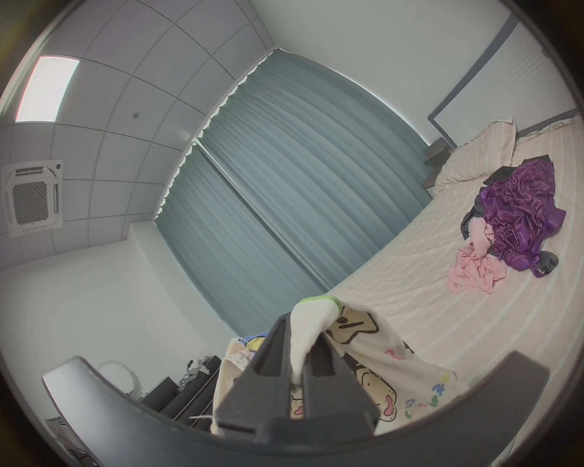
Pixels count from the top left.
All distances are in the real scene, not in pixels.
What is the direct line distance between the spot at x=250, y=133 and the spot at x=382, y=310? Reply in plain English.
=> Straight-line distance, the spot at x=250, y=133 to the spot at x=382, y=310: 77.7 in.
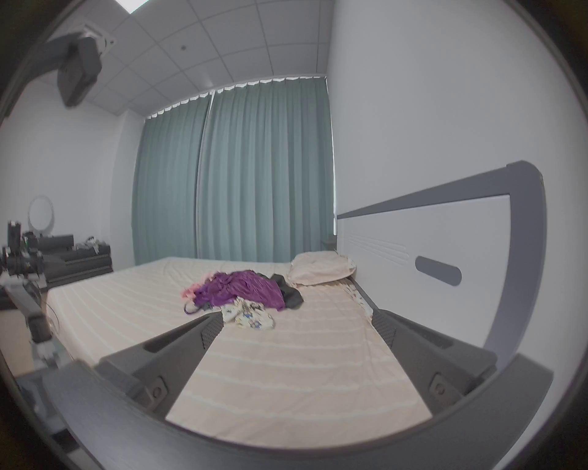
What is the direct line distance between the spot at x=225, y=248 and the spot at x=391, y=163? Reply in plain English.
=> Straight-line distance, the spot at x=225, y=248 to the spot at x=391, y=163: 76.6 in.
